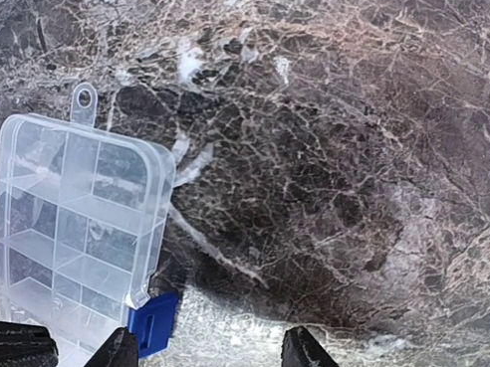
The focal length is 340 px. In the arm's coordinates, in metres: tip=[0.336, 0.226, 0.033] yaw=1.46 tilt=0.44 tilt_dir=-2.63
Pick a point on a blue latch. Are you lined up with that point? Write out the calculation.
Blue latch: pixel (150, 322)
Spot straight below the gripper: (226, 312)
Error right in the picture ≈ -0.023 m
Error up in the picture ≈ -0.001 m
Picture right, in the arm's axes = (cos(yaw), sin(yaw)) = (cos(1.46), sin(1.46)) = (0.111, 0.994)
Picture up, in the arm's axes = (-sin(yaw), cos(yaw)) = (-0.994, 0.111)
Move = error right × picture right + error up × picture up = -0.023 × (0.111, 0.994) + (-0.001) × (-0.994, 0.111) = (-0.002, -0.023) m
Goal = tip + move = (0.336, 0.226) + (-0.002, -0.023) = (0.334, 0.203) m
Distance to move = √((-0.002)² + (-0.023)²) = 0.023 m
Lined up (within 0.02 m)? 0.023 ≥ 0.02, so no
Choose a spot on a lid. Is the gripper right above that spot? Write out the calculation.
Lid: pixel (84, 191)
Spot straight below the gripper: (226, 312)
Error right in the picture ≈ -0.055 m
Error up in the picture ≈ 0.042 m
Picture right, in the arm's axes = (cos(yaw), sin(yaw)) = (cos(1.46), sin(1.46)) = (0.111, 0.994)
Picture up, in the arm's axes = (-sin(yaw), cos(yaw)) = (-0.994, 0.111)
Move = error right × picture right + error up × picture up = -0.055 × (0.111, 0.994) + 0.042 × (-0.994, 0.111) = (-0.048, -0.050) m
Goal = tip + move = (0.336, 0.226) + (-0.048, -0.050) = (0.288, 0.176) m
Distance to move = √((-0.048)² + (-0.050)²) = 0.069 m
Lined up (within 0.02 m)? 0.069 ≥ 0.02, so no
